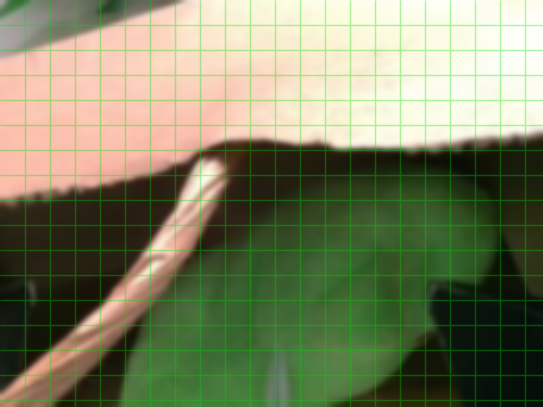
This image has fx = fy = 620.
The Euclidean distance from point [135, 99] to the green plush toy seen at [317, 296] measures 5.7 cm.
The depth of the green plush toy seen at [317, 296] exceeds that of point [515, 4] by 2.0 cm.
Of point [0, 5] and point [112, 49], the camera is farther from point [0, 5].
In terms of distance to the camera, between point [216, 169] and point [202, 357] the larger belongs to point [202, 357].
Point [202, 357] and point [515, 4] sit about 9.6 cm from each other.
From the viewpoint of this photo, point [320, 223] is 13.6 cm away.
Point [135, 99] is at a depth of 11.6 cm.
